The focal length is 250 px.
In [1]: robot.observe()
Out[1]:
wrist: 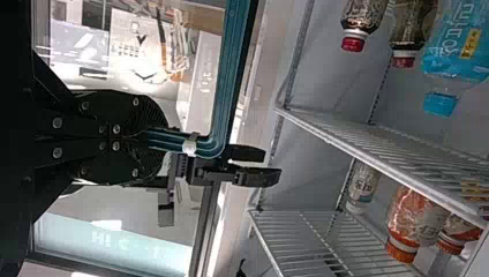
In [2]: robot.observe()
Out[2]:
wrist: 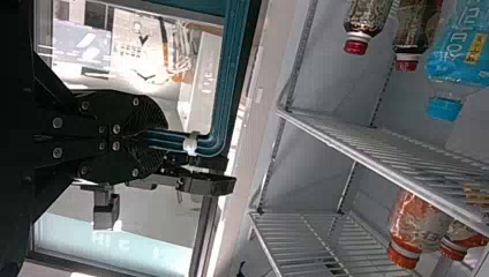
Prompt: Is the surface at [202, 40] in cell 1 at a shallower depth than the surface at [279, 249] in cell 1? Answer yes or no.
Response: no

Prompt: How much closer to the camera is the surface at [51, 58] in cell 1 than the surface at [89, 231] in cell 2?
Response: 60.2 centimeters

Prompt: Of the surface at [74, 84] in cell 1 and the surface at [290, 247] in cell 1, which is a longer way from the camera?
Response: the surface at [74, 84] in cell 1

